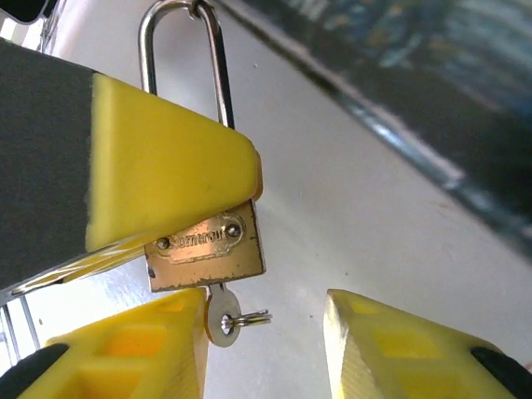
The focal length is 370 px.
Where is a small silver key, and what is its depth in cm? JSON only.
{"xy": [221, 313], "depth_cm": 9.4}
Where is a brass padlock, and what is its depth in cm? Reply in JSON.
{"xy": [209, 248], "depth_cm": 9.2}
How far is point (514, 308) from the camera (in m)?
0.09
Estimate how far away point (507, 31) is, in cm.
10.2
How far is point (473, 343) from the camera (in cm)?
6.5
